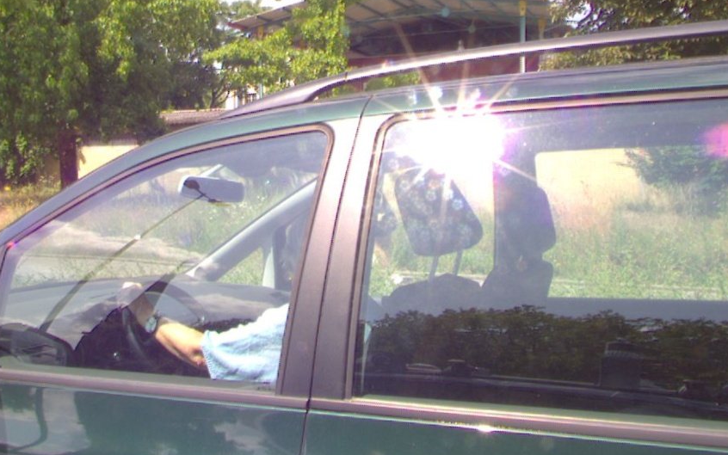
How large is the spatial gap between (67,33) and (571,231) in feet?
61.6

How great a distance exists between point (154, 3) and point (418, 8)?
115ft

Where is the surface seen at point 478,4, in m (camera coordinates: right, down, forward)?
(5.87, -11.24, 45.30)

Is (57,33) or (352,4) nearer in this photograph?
(352,4)

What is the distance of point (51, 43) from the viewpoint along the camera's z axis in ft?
59.4

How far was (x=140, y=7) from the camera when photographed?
717 inches

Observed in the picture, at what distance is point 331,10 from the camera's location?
54.0 ft

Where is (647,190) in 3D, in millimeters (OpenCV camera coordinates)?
(461, -62, 1492)

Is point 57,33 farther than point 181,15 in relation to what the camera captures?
Yes

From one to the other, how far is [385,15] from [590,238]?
163ft

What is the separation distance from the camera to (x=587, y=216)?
154 centimetres

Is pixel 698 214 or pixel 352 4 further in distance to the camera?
pixel 352 4

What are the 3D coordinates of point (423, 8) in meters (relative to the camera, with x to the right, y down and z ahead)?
(3.31, -12.10, 49.03)

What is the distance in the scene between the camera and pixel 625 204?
145 cm

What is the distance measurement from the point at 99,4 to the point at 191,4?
3190 millimetres

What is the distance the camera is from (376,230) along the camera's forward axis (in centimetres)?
160

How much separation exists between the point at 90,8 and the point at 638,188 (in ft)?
70.8

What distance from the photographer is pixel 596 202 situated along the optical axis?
157 centimetres

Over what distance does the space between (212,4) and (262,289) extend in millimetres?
14763

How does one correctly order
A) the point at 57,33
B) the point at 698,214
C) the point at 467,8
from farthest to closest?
the point at 467,8 > the point at 57,33 > the point at 698,214

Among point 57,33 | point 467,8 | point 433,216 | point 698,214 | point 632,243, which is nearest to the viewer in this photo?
point 698,214

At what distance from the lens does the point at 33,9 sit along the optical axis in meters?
8.43

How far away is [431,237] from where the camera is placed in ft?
5.73
